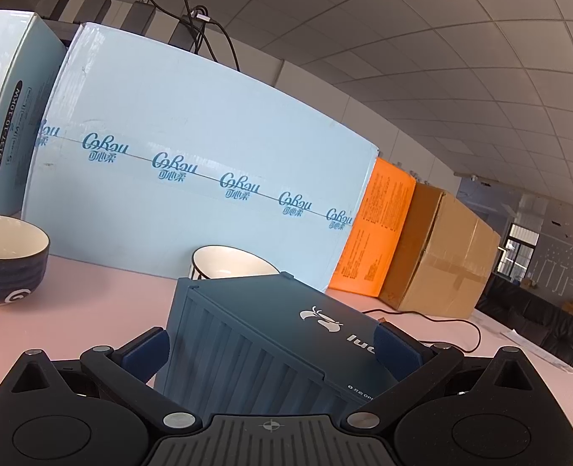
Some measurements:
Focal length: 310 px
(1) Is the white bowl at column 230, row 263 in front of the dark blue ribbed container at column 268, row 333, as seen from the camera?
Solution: Nope
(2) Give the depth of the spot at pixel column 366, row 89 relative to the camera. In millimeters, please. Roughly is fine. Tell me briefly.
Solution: Somewhere near 4087 millimetres.
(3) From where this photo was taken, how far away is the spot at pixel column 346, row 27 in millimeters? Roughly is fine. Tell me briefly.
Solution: Depth: 2672 millimetres.
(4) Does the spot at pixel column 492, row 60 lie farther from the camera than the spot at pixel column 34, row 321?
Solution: Yep
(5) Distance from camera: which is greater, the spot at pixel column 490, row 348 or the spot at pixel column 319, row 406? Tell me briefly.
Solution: The spot at pixel column 490, row 348 sits farther back.
